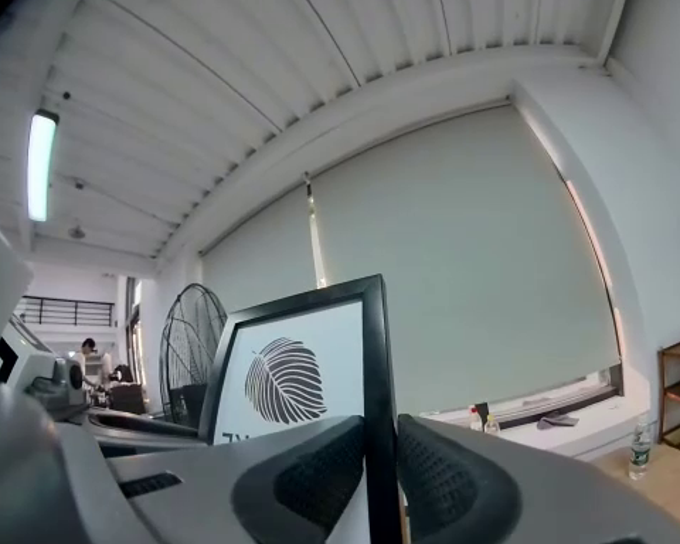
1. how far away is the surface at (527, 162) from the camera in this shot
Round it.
Roughly 1.2 m.
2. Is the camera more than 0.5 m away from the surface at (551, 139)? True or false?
true
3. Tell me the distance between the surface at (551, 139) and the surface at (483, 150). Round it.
Around 0.5 m, point to point.
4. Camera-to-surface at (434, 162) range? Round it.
I'd say 1.6 m.
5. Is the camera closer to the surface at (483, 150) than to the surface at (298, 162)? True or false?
true
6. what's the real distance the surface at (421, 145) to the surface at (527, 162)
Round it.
Looks like 0.9 m.
